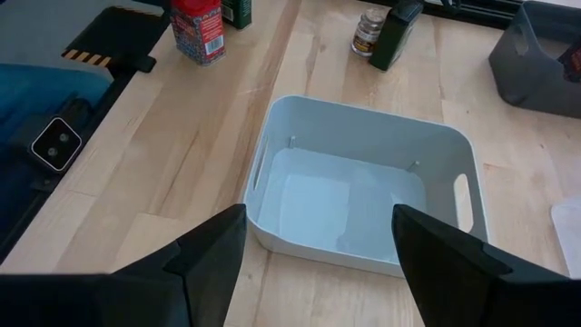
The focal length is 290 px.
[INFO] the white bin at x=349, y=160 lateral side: Right
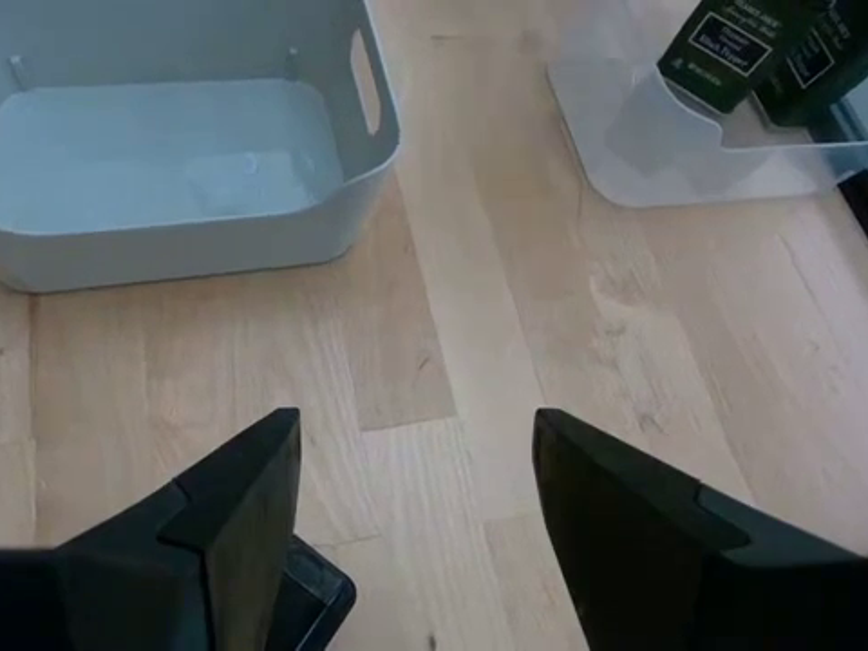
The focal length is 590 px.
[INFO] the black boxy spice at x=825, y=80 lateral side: Right
